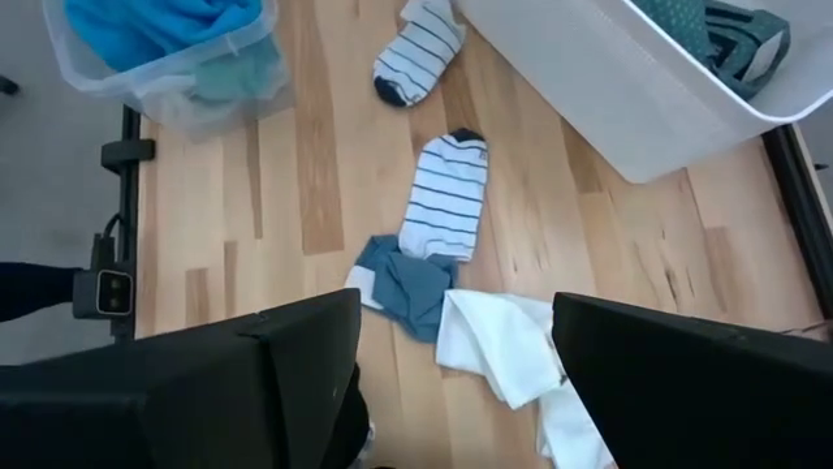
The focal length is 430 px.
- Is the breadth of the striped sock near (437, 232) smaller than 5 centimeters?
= no
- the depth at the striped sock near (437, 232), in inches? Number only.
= 18.1
